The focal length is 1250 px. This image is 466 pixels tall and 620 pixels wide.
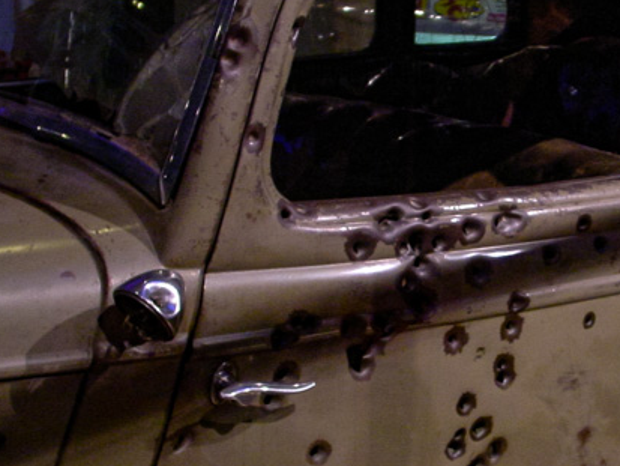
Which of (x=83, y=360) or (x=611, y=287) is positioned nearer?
(x=83, y=360)

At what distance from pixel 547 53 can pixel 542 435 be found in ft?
2.70

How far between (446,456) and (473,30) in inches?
48.4

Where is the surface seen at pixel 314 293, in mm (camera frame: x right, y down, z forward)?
(7, 83, 1710)

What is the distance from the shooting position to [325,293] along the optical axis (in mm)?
1718

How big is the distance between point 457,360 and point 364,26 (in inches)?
45.2

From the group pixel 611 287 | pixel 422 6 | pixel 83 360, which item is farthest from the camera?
pixel 422 6

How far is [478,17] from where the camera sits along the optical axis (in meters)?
2.72

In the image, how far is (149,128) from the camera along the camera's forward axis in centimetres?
179

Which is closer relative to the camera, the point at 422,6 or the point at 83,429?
the point at 83,429

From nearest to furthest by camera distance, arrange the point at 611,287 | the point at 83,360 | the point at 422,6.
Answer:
1. the point at 83,360
2. the point at 611,287
3. the point at 422,6

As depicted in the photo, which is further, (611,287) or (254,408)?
(611,287)

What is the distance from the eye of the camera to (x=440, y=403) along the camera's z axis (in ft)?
6.01

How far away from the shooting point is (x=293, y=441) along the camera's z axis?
5.65ft

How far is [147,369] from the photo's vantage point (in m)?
1.61

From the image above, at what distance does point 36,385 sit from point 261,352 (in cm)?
29

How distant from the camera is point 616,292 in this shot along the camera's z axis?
6.51 feet

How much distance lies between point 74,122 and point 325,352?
0.51 meters

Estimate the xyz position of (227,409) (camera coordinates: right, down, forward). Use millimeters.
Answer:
(-107, 232, 1659)

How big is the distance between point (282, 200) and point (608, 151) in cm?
69

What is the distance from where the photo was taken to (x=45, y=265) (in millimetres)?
1622

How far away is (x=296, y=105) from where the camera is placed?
2079 millimetres

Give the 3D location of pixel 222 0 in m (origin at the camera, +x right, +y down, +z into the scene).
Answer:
(-0.12, -0.31, 1.72)
